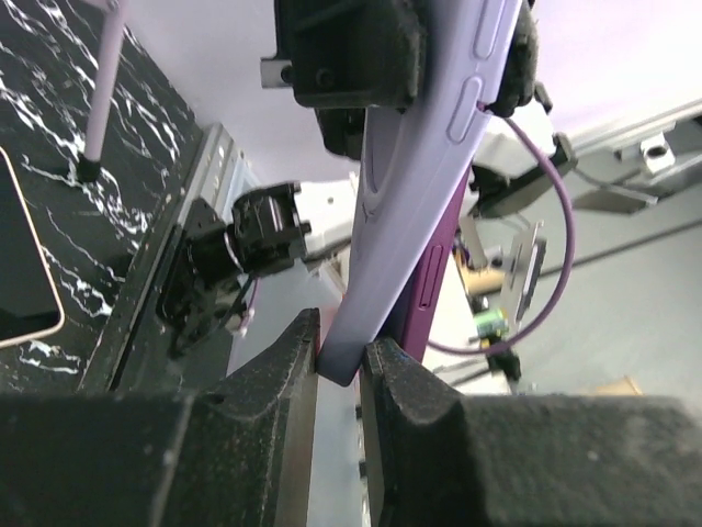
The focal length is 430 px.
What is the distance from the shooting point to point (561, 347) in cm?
252.2

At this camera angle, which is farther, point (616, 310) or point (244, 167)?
point (616, 310)

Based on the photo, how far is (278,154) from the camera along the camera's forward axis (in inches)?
29.44

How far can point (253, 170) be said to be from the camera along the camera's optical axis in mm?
767

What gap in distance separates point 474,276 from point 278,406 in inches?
114.32

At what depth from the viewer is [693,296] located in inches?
95.39

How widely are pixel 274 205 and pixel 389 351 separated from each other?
0.364m

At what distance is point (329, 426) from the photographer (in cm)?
69.6

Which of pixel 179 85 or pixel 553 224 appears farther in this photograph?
pixel 553 224

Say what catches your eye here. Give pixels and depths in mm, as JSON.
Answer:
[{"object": "case", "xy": [428, 165], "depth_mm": 84}]

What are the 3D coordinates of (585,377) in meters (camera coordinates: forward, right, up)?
(2.376, 1.353, -0.614)

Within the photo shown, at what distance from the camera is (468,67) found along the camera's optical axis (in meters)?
0.074

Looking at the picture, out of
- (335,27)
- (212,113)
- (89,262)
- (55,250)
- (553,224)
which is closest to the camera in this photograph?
(335,27)

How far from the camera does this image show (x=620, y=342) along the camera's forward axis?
241.9cm

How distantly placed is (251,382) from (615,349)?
283.3cm

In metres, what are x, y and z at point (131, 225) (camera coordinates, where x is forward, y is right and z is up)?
(0.435, -0.216, 0.042)

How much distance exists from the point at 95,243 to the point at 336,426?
488mm

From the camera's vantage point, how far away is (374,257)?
0.102m
